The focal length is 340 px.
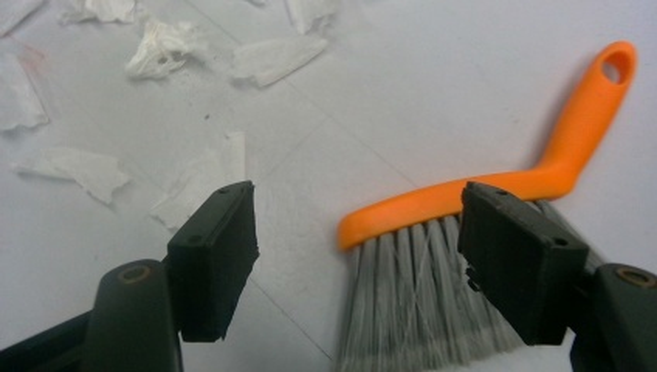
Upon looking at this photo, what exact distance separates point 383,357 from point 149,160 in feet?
0.507

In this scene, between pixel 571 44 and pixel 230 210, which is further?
pixel 571 44

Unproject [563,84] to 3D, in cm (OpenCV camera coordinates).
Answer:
(14.3, -6.1, 20.3)

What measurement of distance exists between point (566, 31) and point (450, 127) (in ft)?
0.358

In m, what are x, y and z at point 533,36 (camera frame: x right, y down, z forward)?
(0.131, -0.095, 0.213)

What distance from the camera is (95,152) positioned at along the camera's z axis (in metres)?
0.182

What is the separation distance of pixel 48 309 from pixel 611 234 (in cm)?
28.3

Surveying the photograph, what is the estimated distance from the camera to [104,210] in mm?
172

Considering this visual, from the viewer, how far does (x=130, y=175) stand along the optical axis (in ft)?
0.583

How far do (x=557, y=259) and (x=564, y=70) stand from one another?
0.193m

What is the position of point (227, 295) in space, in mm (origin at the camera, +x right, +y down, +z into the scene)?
(-23, 25, 76)

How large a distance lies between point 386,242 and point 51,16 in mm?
245

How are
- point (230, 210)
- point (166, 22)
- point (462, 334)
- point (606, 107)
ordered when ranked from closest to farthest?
point (230, 210) → point (462, 334) → point (606, 107) → point (166, 22)

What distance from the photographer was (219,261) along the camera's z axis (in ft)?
0.237

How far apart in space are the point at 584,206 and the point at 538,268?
148mm

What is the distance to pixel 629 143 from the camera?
19.3 centimetres

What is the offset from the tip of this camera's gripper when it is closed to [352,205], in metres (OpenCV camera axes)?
(0.004, 0.004, 0.064)

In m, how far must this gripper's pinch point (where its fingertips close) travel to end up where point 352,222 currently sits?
0.053

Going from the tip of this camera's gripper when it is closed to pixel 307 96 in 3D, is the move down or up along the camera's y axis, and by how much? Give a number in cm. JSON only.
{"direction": "up", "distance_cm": 5.8}

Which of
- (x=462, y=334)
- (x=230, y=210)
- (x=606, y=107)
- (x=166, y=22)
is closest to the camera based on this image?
(x=230, y=210)

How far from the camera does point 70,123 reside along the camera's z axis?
0.613ft

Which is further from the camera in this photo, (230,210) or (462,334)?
(462,334)

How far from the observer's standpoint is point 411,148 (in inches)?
7.36

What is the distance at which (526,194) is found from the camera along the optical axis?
0.540 feet

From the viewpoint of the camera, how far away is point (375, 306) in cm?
15.9

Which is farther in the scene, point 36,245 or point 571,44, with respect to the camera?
point 571,44

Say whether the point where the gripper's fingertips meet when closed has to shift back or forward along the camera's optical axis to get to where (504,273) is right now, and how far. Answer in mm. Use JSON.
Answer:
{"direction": "back", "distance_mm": 34}
